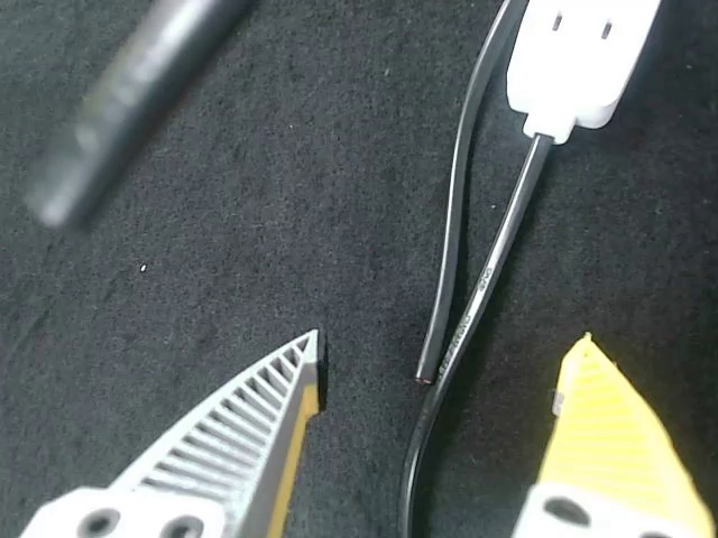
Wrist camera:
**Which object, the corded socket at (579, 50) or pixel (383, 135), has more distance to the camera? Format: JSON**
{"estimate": "pixel (383, 135)"}

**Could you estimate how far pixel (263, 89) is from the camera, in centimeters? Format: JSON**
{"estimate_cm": 16.9}

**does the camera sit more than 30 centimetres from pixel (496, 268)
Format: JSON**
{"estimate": false}

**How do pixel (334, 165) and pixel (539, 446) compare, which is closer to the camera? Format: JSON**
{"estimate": "pixel (539, 446)"}

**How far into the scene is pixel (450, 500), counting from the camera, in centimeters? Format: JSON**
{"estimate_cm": 13.2}

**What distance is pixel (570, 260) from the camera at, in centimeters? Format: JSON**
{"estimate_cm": 13.3}

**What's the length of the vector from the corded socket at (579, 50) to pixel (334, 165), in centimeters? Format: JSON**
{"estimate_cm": 7.2}

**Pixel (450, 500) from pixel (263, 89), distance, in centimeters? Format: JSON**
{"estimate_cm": 13.7}

